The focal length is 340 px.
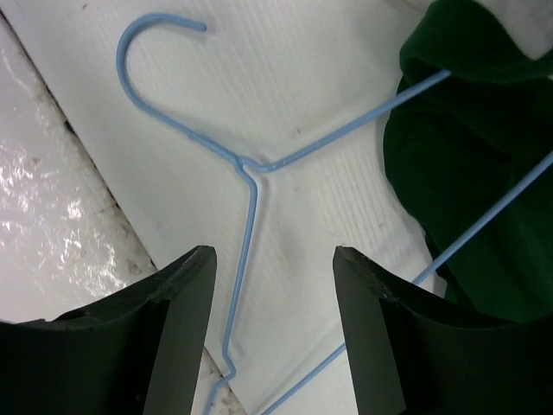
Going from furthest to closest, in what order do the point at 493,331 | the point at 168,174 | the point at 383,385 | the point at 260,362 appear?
the point at 260,362
the point at 168,174
the point at 383,385
the point at 493,331

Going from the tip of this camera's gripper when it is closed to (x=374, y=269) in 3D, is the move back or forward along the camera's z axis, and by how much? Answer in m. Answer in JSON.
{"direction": "back", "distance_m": 0.041}

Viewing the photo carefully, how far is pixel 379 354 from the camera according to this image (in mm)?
85

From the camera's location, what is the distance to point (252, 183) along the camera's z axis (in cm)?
20.7

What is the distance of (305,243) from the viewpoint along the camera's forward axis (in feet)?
0.729

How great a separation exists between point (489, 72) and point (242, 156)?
130 mm

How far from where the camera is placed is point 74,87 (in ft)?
0.626

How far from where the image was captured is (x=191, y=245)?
0.729 feet

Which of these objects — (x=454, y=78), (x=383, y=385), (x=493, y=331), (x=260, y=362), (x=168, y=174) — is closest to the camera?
(x=493, y=331)

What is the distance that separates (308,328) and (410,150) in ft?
0.459

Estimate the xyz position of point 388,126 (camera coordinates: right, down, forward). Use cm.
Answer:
(6.6, -4.5, 19.4)

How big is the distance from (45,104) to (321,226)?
17.9cm

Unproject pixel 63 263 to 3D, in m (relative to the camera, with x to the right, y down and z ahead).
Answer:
(-0.140, 0.038, 0.225)

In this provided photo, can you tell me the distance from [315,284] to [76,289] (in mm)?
164

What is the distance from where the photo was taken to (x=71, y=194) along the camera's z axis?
0.688 feet

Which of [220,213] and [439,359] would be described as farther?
[220,213]

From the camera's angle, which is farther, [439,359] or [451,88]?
[451,88]

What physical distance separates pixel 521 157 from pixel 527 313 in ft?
0.304

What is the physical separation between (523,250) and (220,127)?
18.3 centimetres

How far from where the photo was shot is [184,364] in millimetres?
102

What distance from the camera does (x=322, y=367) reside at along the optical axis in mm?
252

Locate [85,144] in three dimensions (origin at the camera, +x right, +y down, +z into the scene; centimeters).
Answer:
(-11.2, -3.6, 20.1)

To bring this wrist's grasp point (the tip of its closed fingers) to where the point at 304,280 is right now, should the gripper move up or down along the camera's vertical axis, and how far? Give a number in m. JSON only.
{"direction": "down", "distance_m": 0.030}

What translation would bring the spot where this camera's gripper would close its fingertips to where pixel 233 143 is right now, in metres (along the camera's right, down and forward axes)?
(-0.024, -0.058, 0.052)

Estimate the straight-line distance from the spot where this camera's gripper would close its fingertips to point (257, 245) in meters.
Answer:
0.074

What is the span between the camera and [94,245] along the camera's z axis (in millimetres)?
220
